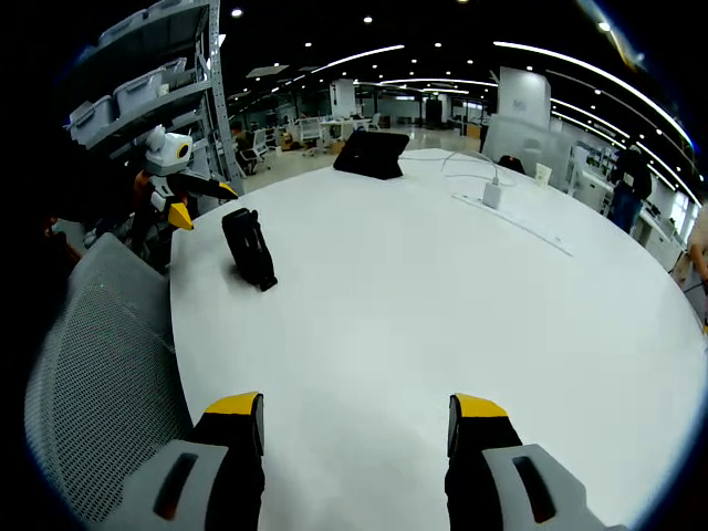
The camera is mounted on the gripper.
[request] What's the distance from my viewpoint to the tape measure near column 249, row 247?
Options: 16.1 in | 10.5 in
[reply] 10.5 in
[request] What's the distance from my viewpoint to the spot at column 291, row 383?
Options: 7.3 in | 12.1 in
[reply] 7.3 in
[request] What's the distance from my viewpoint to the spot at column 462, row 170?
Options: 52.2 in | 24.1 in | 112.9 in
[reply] 24.1 in
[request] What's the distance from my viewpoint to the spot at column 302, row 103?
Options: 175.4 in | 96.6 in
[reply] 175.4 in
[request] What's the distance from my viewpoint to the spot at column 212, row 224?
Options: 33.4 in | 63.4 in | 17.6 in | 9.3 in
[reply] 17.6 in
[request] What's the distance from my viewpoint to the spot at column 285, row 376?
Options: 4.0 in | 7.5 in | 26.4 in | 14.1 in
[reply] 7.5 in
